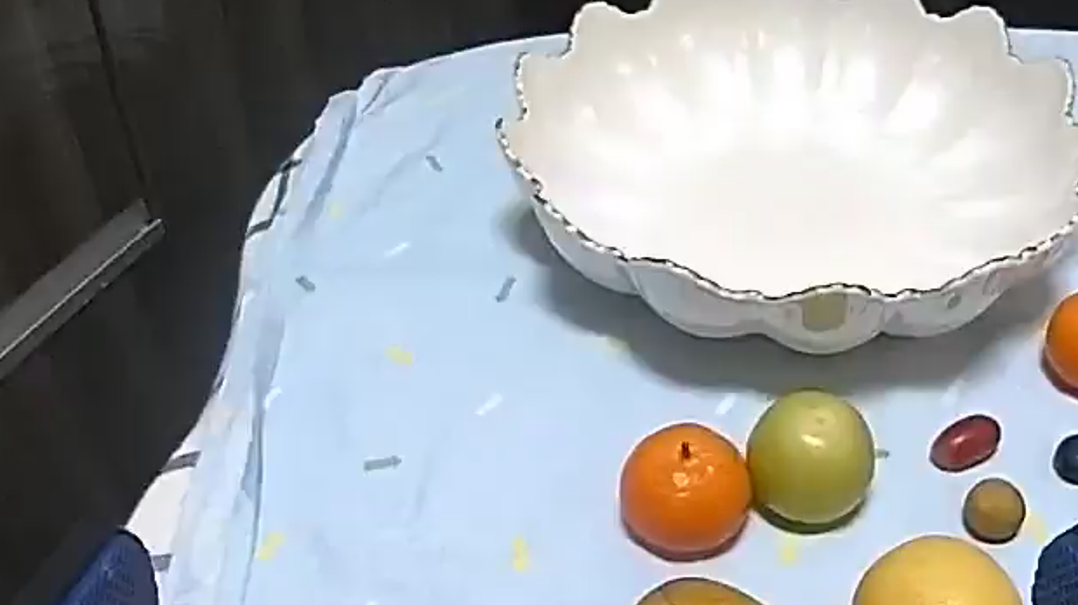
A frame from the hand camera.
Q1. Along the camera's depth axis, is the white scalloped bowl @ column 795, row 162 closer or farther than the green apple?
A1. Farther

Q2. Is the green apple too wide to fit between gripper fingers opened all the way to 2.4 cm? Write 1 for yes and 0 for no.
A2. 1

Q3. In the image, to move the green apple to the white scalloped bowl @ column 795, row 162, is the direction down or up?
A3. Up

